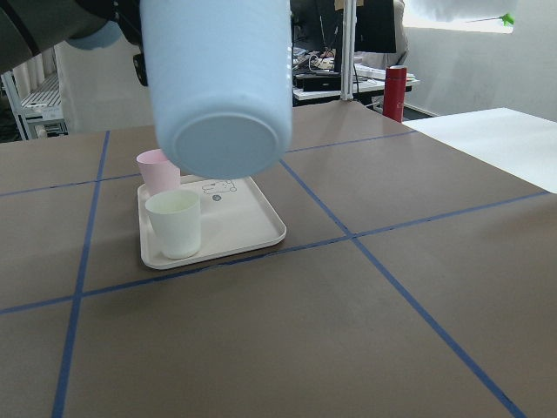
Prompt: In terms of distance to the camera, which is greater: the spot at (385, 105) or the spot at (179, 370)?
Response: Checking the spot at (385, 105) against the spot at (179, 370), the farther from the camera turns out to be the spot at (385, 105).

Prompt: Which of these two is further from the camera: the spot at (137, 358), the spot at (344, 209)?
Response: Of the spot at (137, 358) and the spot at (344, 209), the one sitting further away is the spot at (344, 209).

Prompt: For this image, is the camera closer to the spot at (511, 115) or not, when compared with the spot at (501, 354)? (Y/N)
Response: N

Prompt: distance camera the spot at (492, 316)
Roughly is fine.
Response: The camera sees the spot at (492, 316) at a depth of 46 centimeters.

